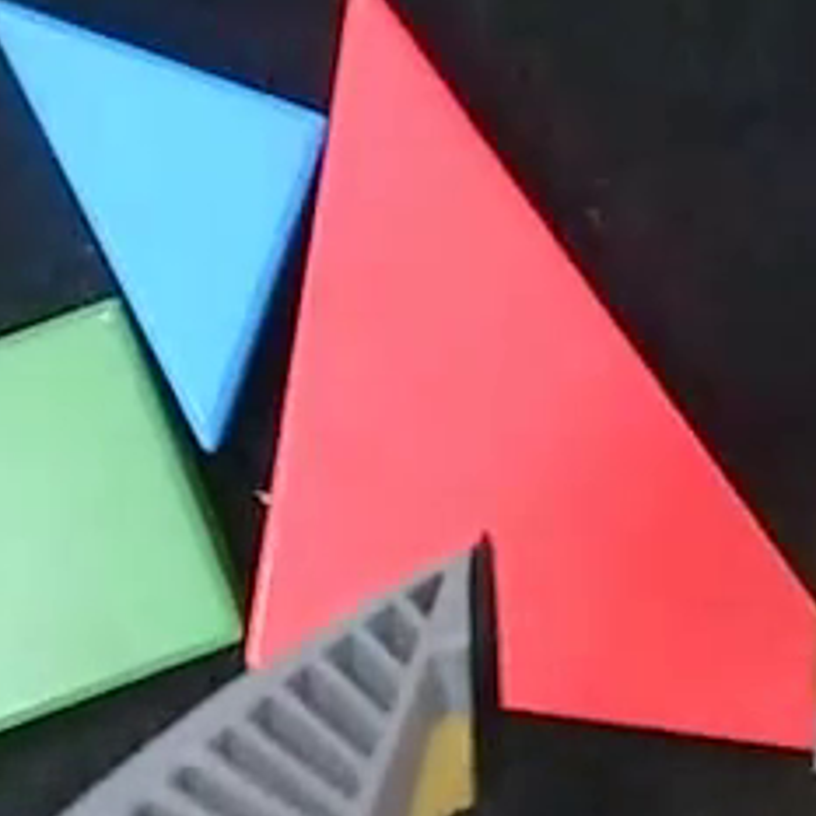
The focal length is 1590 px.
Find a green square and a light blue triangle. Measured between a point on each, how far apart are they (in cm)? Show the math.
Green square: pixel (8, 527), depth: about 15.2 cm
Light blue triangle: pixel (173, 180), depth: about 15.2 cm
Difference across the image: about 3.6 cm
Depth difference = 15.2 - 15.2 = 0.0 cm
Total distance = sqrt(difference across the image^2 + depth difference^2) = sqrt(3.6^2 + 0.0^2) = 3.6 cm
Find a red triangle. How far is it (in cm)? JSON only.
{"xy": [488, 446], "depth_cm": 15.4}
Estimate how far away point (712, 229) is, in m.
0.164
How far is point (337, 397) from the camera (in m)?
0.153
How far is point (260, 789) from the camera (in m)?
0.101
